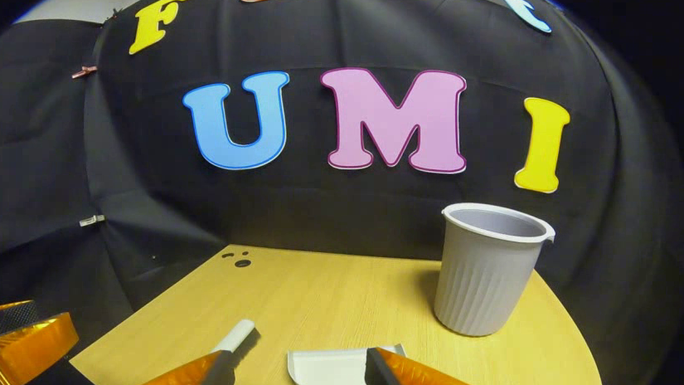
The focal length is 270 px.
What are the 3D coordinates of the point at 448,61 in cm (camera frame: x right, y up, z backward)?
(22.5, 30.8, -44.6)

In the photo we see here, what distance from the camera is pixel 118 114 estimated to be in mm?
566

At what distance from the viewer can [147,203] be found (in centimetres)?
63.7

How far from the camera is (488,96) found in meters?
0.452

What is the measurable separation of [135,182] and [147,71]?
388mm

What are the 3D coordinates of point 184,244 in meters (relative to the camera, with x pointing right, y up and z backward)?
(-0.462, -0.159, -0.668)

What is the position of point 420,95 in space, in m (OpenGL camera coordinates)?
(0.159, 0.221, -0.476)

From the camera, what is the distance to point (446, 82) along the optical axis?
45.9 cm

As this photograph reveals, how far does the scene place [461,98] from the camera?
0.464 metres

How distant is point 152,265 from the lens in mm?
628

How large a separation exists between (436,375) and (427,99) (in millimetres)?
506

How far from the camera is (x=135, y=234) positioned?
616 millimetres

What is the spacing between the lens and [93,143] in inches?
21.25

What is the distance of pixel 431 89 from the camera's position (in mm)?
468
